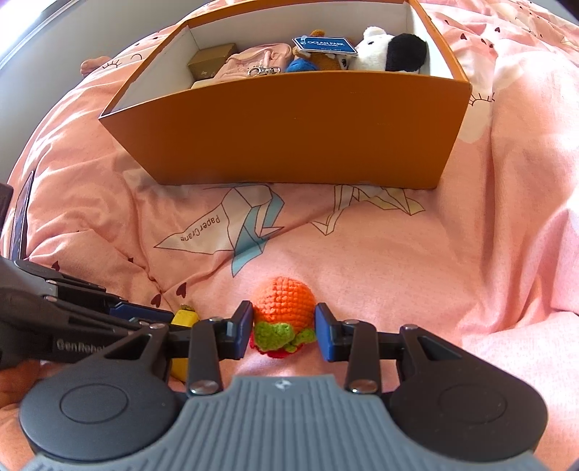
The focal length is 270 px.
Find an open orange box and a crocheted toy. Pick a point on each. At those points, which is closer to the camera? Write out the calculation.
Open orange box: pixel (290, 126), depth ~ 17.8 cm
Crocheted toy: pixel (284, 304), depth ~ 13.7 cm
Depths: 13.7 < 17.8
Closer to the camera: crocheted toy
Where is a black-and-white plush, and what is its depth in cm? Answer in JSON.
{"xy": [391, 54], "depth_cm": 19.5}
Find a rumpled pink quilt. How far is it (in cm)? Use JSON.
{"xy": [434, 253], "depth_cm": 18.6}
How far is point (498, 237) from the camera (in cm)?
15.3
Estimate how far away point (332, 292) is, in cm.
18.5
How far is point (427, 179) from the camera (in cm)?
20.2
